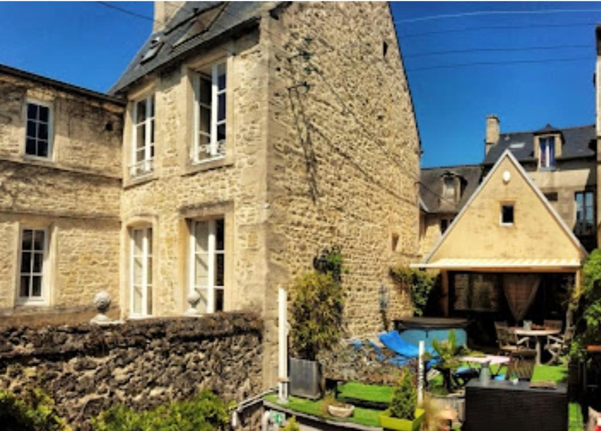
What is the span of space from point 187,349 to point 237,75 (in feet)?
19.2

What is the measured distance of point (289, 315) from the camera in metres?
10.4

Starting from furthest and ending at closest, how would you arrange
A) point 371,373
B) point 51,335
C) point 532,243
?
point 532,243 → point 371,373 → point 51,335

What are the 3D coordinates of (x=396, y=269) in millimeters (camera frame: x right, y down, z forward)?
(3140, 1758, 16094)

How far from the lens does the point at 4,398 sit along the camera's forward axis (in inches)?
240

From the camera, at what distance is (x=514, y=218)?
17.0 metres

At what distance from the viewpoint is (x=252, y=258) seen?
393 inches

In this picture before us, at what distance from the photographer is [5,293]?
459 inches

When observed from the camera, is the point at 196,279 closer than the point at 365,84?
Yes

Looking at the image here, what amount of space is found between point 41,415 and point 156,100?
27.4 ft

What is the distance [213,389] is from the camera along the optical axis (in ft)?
29.6

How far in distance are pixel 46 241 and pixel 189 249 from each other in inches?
159

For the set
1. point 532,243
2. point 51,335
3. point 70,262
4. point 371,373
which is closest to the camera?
point 51,335

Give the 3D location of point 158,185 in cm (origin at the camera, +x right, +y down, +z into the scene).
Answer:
(-360, -76, 1245)

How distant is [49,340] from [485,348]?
1393 cm

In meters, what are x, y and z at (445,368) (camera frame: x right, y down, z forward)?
(2.85, 3.00, 9.64)

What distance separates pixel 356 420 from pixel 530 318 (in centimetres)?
1192

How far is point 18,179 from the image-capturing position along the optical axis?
1198 cm

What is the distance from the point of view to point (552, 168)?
24859 millimetres

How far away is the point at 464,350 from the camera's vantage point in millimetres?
14219

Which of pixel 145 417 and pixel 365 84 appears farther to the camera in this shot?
pixel 365 84

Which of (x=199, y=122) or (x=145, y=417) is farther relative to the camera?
(x=199, y=122)

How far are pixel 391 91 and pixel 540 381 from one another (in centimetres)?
1076
